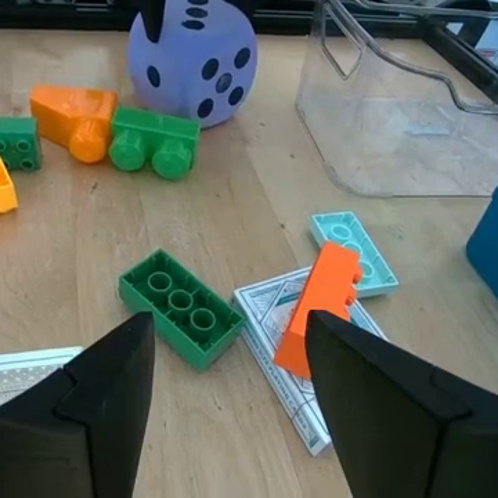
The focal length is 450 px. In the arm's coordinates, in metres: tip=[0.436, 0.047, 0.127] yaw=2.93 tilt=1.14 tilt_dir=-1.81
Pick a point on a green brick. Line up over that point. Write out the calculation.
Green brick: at (161, 288)
Going straight down, the gripper lands at: (193, 488)
Error right in the image ≈ -0.019 m
Error up in the image ≈ 0.095 m
Image right, in the arm's axes = (cos(yaw), sin(yaw)) = (cos(2.93), sin(2.93)) = (-0.978, 0.210)
Image up, in the arm's axes = (-sin(yaw), cos(yaw)) = (-0.210, -0.978)
Move = error right × image right + error up × image up = -0.019 × (-0.978, 0.210) + 0.095 × (-0.210, -0.978) = (-0.001, -0.097) m
New position = tip + move = (0.436, 0.047) + (-0.001, -0.097) = (0.435, -0.050) m
Distance to move = √((-0.001)² + (-0.097)²) = 0.097 m
Already lined up (within 0.02 m)? 0.097 ≥ 0.02, so no
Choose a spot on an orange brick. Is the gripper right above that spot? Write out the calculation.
Orange brick: at (71, 111)
Going straight down, the gripper lands at: (193, 488)
Error right in the image ≈ -0.091 m
Error up in the image ≈ 0.233 m
Image right, in the arm's axes = (cos(yaw), sin(yaw)) = (cos(2.93), sin(2.93)) = (-0.978, 0.210)
Image up, in the arm's axes = (-sin(yaw), cos(yaw)) = (-0.210, -0.978)
Move = error right × image right + error up × image up = -0.091 × (-0.978, 0.210) + 0.233 × (-0.210, -0.978) = (0.040, -0.247) m
New position = tip + move = (0.436, 0.047) + (0.040, -0.247) = (0.476, -0.200) m
Distance to move = √(0.040² + (-0.247)²) = 0.250 m
Lined up (within 0.02 m)? 0.250 ≥ 0.02, so no
